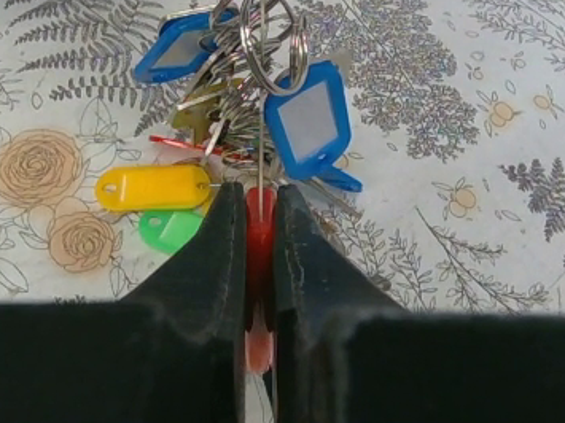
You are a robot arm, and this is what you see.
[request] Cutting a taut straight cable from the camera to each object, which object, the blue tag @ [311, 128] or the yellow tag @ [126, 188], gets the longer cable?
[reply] The yellow tag.
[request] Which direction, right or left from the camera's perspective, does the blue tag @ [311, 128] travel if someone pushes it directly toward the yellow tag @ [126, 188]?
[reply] Left.
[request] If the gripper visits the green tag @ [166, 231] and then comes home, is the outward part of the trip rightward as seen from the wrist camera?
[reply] No.
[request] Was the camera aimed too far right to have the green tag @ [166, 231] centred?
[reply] Yes.
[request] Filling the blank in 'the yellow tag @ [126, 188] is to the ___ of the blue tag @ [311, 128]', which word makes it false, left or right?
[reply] Right.
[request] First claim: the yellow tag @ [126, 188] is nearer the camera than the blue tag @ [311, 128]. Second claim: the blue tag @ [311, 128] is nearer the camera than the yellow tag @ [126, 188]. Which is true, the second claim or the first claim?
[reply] The second claim.
